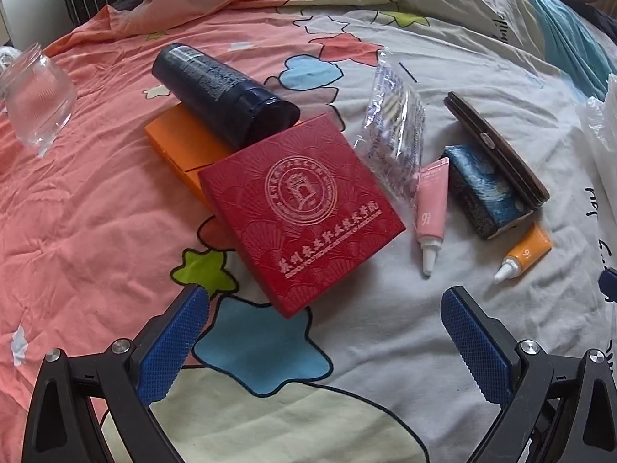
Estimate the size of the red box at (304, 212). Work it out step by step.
Real size ≈ 6.7 cm
Endpoints: (258, 142), (346, 275)
Size in pixels = sqrt((346 - 258)^2 + (275 - 142)^2) = 159 px
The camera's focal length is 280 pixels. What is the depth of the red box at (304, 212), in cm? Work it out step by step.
Depth = focal length * real size / size in pixels = 280 * 6.7 / 159 = 11.8 cm
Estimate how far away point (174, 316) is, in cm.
8.2
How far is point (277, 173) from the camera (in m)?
0.115
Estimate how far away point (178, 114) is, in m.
0.171
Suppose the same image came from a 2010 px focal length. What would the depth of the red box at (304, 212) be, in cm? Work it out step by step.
Depth = focal length * real size / size in pixels = 2010 * 6.7 / 159 = 84.7 cm
